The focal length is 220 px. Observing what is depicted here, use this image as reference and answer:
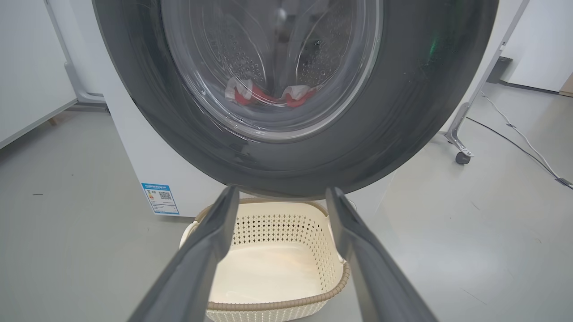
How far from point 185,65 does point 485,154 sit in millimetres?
1379

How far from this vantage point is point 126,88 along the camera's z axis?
0.344m

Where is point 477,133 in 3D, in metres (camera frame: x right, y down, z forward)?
(1.144, -0.227, 1.278)

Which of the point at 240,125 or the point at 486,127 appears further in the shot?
the point at 486,127

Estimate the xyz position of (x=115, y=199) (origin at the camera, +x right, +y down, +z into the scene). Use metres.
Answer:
(-0.515, 0.084, 0.642)

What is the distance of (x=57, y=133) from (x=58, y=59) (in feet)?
1.020

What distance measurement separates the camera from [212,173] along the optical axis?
1.317 feet

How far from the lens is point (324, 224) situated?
0.475 metres

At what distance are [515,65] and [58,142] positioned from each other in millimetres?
3886

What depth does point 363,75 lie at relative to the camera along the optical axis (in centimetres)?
35.2

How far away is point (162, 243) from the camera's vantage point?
21.39 inches

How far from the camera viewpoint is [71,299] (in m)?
0.419

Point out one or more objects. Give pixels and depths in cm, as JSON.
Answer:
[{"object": "clothes", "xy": [264, 95], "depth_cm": 46.0}]

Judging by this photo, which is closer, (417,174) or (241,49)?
(241,49)

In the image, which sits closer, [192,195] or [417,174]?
[192,195]

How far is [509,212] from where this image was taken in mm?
749

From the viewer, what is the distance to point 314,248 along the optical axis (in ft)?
1.725

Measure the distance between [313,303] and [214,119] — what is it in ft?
1.162
